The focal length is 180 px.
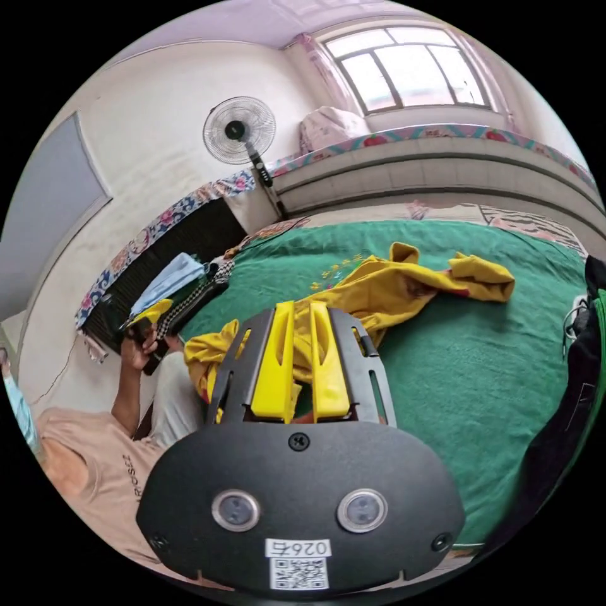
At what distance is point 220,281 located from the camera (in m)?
1.189

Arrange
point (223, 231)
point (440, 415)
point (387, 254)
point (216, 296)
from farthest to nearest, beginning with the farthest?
1. point (223, 231)
2. point (216, 296)
3. point (387, 254)
4. point (440, 415)

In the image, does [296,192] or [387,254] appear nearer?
[387,254]

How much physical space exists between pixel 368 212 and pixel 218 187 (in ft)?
5.429

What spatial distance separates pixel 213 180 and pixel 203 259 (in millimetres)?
992

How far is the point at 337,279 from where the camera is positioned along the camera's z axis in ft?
2.370

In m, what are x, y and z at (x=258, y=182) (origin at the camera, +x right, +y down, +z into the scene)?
(-0.641, -1.671, 1.996)

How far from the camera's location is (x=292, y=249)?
3.646 ft

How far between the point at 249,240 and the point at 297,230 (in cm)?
62.0

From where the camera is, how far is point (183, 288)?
0.999 metres

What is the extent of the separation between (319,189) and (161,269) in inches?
75.54

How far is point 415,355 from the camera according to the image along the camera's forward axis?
39.1cm

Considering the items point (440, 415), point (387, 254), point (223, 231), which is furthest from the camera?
point (223, 231)

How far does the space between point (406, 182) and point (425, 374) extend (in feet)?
5.840

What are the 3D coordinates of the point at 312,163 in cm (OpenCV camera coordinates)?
(7.1, -159.9, 159.4)

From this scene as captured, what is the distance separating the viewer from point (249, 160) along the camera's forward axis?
4.577 feet

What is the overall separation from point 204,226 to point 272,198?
1.090 metres

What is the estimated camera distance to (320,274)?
795 millimetres

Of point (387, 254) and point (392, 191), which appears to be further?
point (392, 191)

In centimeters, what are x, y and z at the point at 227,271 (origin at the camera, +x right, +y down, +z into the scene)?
(-59.9, -27.8, 126.0)

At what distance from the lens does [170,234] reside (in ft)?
4.459

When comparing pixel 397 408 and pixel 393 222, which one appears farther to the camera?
pixel 393 222

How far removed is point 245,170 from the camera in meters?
1.778
